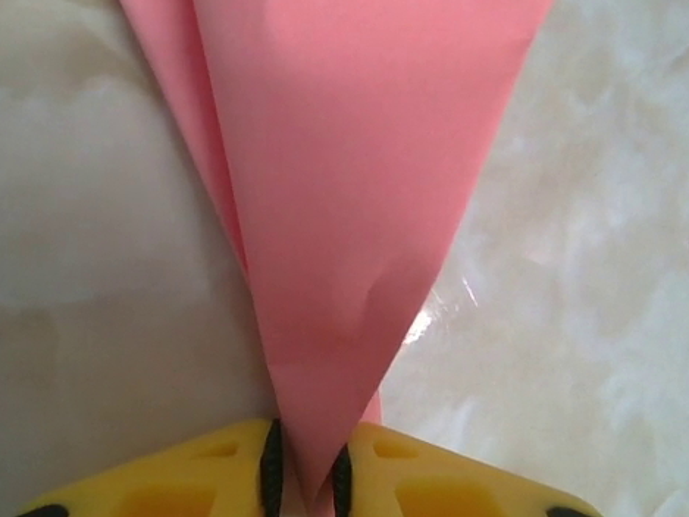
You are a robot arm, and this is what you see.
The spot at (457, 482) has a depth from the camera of 73 mm.
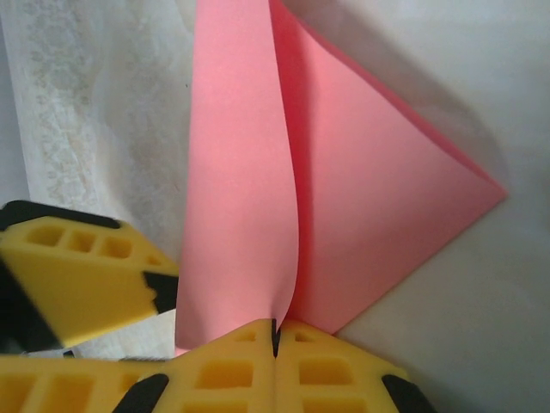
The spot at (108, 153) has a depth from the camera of 186 mm.
